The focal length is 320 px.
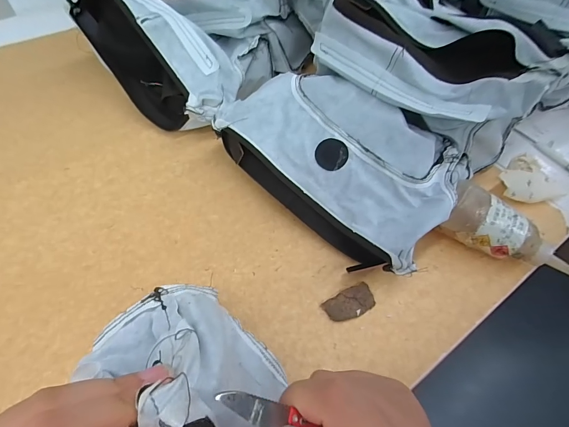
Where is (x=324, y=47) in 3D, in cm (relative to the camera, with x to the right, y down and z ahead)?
(5.4, -22.0, 42.5)

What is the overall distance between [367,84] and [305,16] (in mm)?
197

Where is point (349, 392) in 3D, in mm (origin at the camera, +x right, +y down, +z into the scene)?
(28, 78, 139)

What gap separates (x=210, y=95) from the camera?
0.43m

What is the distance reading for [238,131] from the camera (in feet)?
1.30

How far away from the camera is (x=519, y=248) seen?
34.0 centimetres

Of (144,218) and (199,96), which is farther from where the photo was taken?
(199,96)

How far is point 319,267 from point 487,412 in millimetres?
1498

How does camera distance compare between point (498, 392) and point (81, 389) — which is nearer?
point (81, 389)

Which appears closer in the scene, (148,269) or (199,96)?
(148,269)

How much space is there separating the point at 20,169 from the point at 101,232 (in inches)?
6.41

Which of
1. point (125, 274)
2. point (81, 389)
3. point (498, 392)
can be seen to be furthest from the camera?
point (498, 392)

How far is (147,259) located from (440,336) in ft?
1.07

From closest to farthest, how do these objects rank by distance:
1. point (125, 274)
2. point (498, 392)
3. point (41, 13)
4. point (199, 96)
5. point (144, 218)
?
point (125, 274) → point (144, 218) → point (199, 96) → point (41, 13) → point (498, 392)

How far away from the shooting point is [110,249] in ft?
1.22

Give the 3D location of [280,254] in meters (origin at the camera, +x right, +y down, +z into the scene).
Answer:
(-0.005, 0.049, 0.376)

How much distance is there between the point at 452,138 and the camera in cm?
40.3

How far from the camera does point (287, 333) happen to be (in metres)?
0.33

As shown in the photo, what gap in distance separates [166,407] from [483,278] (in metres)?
0.37

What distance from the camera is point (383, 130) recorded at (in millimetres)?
381

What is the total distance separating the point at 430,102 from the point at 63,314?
0.47m

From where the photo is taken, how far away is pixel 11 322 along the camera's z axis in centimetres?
32.1

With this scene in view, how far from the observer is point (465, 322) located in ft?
1.10
